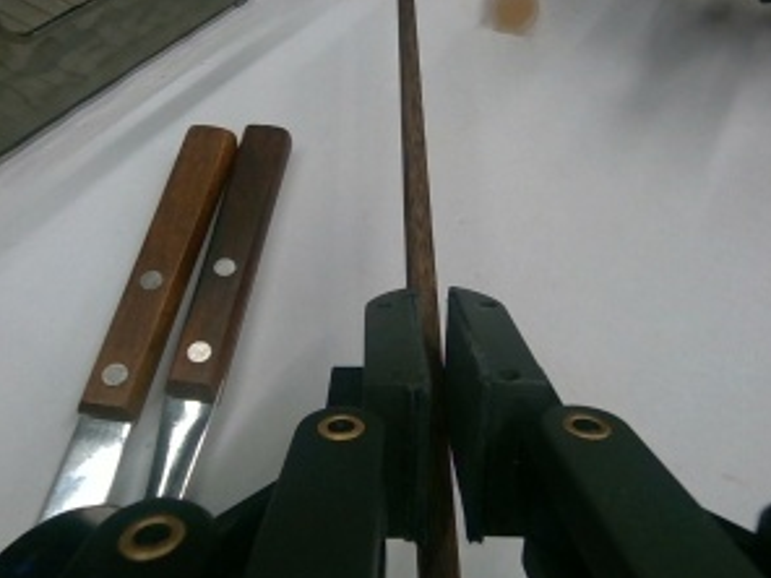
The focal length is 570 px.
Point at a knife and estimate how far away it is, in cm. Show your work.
Location: (126, 365)
Edges: (114, 317), (168, 337)
Apparent size = sqrt((168 - 114)**2 + (337 - 317)**2) = 58 px
True size ~ 1.4 cm
Depth = focal length * true size / apparent size = 570 * 1.4 / 58 = 13.8 cm
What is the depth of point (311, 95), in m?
0.218
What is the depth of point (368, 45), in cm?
24.0
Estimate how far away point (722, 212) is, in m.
0.208
